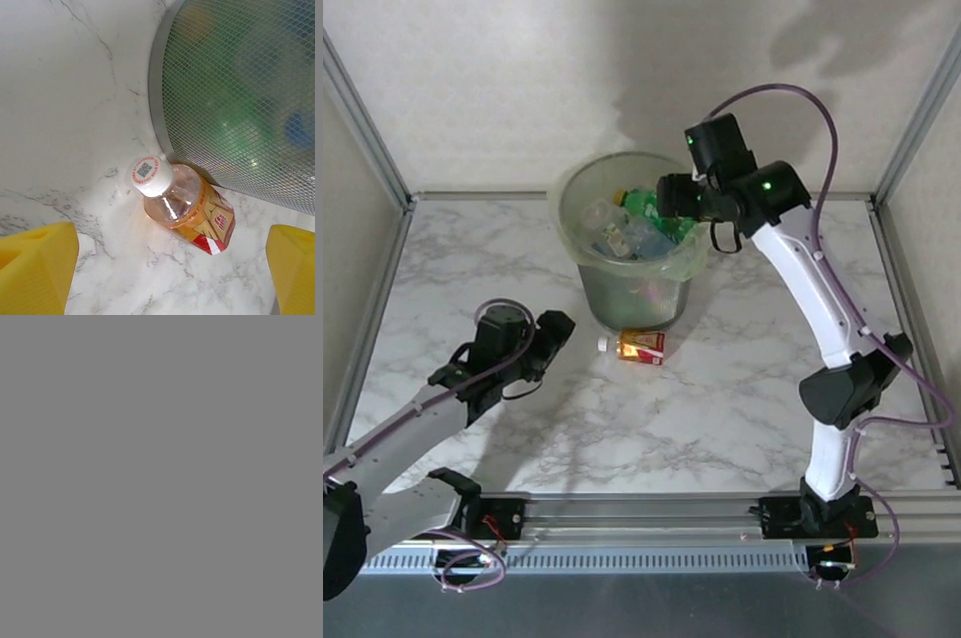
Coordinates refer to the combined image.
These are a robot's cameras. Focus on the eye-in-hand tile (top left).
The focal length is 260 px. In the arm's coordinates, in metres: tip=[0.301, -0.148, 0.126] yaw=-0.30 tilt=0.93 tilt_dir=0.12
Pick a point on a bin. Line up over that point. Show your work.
Bin: pixel (276, 98)
Going straight down, the gripper lands at: (38, 180)
Error right in the picture ~ 0.094 m
Error up in the picture ~ 0.053 m
Picture right, in the arm's axes = (cos(yaw), sin(yaw)) = (cos(-0.30), sin(-0.30)) = (0.955, -0.296)
Picture up, in the arm's axes = (-sin(yaw), cos(yaw)) = (0.296, 0.955)
Move = error right * picture right + error up * picture up = 0.094 * (0.955, -0.296) + 0.053 * (0.296, 0.955) = (0.105, 0.023) m
New position = tip + move = (0.301, -0.148) + (0.105, 0.023) = (0.406, -0.125) m
Length of the move = sqrt(0.105**2 + 0.023**2) = 0.107 m
Already lined up (within 0.02 m)? 0.107 >= 0.02, so no
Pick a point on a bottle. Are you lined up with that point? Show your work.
Bottle: pixel (187, 212)
Going straight down, the gripper lands at: (38, 180)
Error right in the picture ~ 0.093 m
Error up in the picture ~ -0.036 m
Picture right, in the arm's axes = (cos(yaw), sin(yaw)) = (cos(-0.30), sin(-0.30)) = (0.955, -0.296)
Picture up, in the arm's axes = (-sin(yaw), cos(yaw)) = (0.296, 0.955)
Move = error right * picture right + error up * picture up = 0.093 * (0.955, -0.296) + (-0.036) * (0.296, 0.955) = (0.078, -0.062) m
New position = tip + move = (0.301, -0.148) + (0.078, -0.062) = (0.379, -0.210) m
Length of the move = sqrt(0.078**2 + (-0.062)**2) = 0.100 m
Lined up (within 0.02 m)? 0.100 >= 0.02, so no
